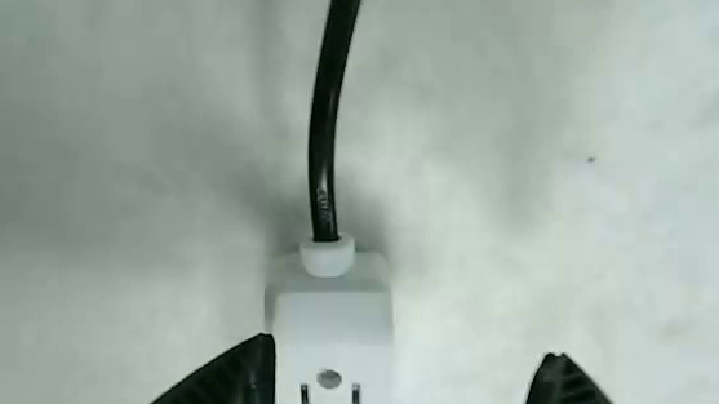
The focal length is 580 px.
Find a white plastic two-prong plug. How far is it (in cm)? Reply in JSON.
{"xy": [327, 291], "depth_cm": 13.1}
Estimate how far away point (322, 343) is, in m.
0.131
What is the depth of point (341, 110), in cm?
13.3
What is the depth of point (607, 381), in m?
0.165
